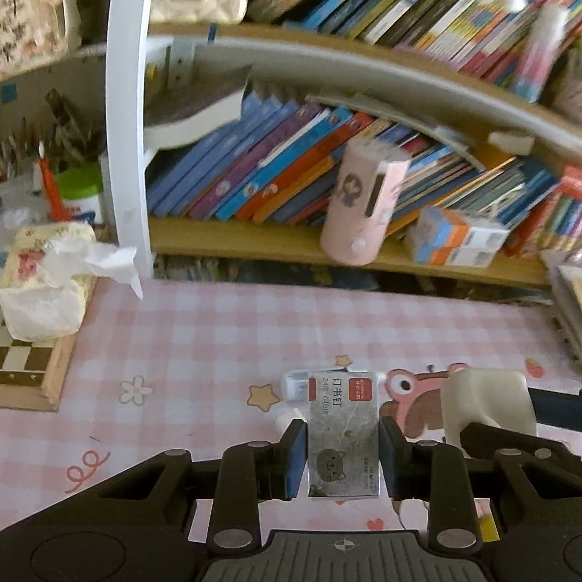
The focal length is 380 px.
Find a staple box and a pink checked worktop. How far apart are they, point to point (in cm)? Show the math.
Staple box: pixel (343, 437), depth ~ 14.8 cm
Pink checked worktop: pixel (202, 340), depth ~ 43.2 cm
Offset across the image ~ 17.3 cm
Depth offset = 43.2 - 14.8 = 28.4 cm
Straight-line distance = sqrt(offset across the image**2 + depth offset**2) = sqrt(17.3**2 + 28.4**2) = 33.3 cm
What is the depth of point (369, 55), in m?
0.344
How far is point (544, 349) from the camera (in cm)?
58.2
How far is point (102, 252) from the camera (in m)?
0.343
